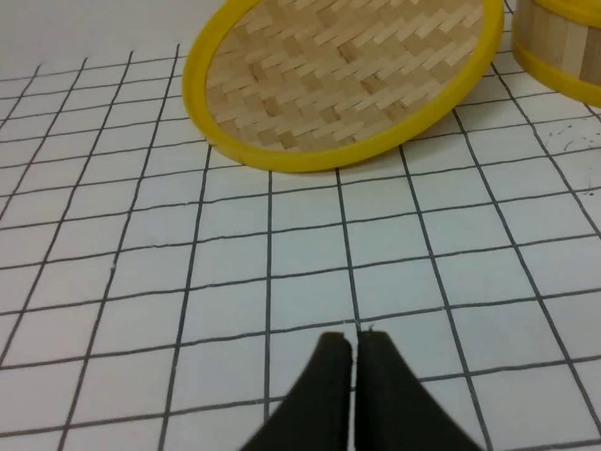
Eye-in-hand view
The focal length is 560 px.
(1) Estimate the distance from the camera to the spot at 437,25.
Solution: Roughly 43.7 cm
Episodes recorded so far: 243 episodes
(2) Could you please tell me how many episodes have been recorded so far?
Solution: 243 episodes.
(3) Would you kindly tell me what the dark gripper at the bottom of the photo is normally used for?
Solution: Grasping and holding objects.
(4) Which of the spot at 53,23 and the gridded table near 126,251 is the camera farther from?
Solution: The spot at 53,23
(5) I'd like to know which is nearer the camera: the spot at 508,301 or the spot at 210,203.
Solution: The spot at 508,301
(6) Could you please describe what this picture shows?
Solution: A woven, tan, round item with a yellow rim rests on a white surface marked with a grid of dark lines, with part of a similar yellow-edged item at the upper right and a dark gripper at the bottom.
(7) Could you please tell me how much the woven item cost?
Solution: I'm sorry, but the photo can't tell me its price.
